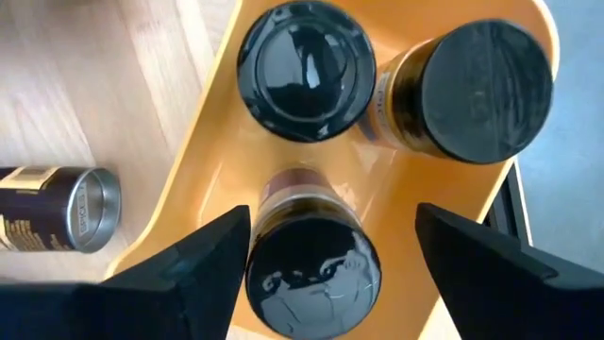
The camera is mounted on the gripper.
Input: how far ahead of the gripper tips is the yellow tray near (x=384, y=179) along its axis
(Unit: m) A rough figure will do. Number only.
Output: 0.10
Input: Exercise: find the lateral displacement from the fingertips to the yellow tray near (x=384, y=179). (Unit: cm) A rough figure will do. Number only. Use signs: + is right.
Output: 5
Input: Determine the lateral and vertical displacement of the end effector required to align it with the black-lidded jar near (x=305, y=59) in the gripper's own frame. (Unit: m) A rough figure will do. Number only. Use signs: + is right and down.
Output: -0.01, -0.05
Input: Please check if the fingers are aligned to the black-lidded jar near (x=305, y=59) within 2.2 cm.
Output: no
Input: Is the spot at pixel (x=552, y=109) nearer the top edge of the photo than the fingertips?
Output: yes
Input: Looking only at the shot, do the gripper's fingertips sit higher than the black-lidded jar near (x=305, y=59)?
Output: no
